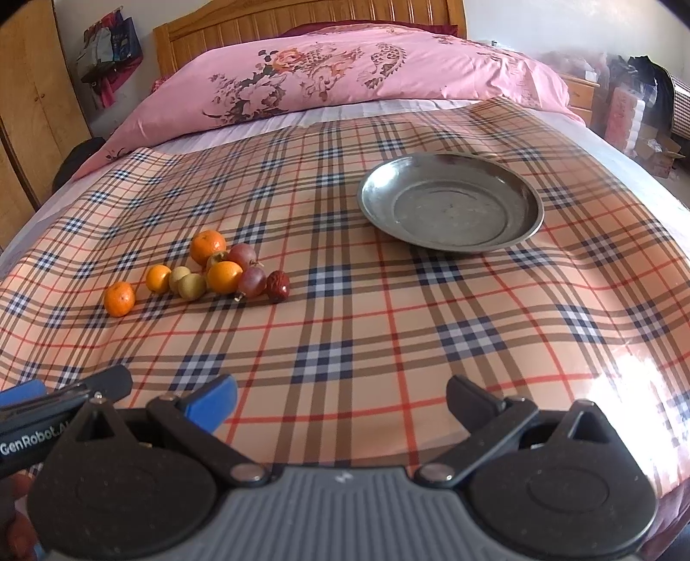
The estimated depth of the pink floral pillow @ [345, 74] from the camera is 71.9cm.
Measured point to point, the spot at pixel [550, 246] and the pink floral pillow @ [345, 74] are 73.9cm apart.
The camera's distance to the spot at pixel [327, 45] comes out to 73.4cm.
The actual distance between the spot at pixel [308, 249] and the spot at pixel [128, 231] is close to 34.8cm.
